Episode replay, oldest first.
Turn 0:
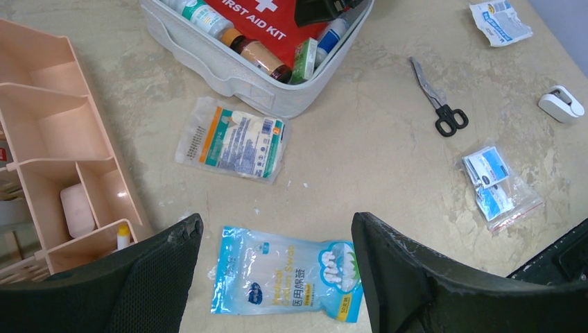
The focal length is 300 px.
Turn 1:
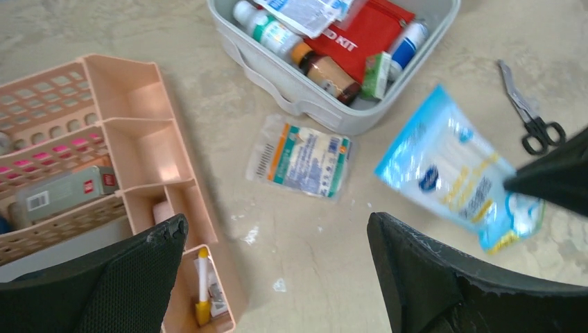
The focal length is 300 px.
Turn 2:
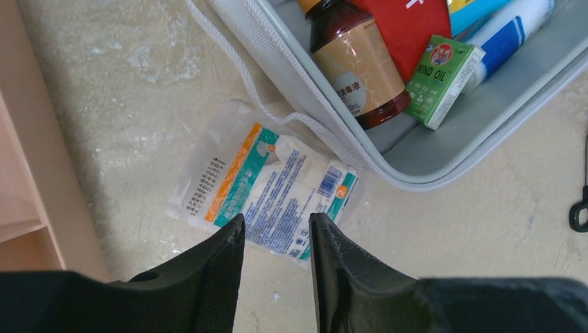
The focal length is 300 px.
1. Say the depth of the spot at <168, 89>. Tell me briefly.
Its depth is about 20.5 cm.
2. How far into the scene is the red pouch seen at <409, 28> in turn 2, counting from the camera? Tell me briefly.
Approximately 20.8 cm.
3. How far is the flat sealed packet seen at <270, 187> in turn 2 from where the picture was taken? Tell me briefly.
The camera is 22.8 cm from the flat sealed packet seen at <270, 187> in turn 2.
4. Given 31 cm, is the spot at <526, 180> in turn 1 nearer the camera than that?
Yes.
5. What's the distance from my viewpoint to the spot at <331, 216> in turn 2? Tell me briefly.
Maybe 23.3 cm.
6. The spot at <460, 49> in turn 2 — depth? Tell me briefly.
19.0 cm from the camera.
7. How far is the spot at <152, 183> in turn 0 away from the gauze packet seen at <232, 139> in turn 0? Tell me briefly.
10.8 cm
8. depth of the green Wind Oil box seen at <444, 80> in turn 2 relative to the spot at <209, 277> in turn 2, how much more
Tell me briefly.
The gap is 11.6 cm.
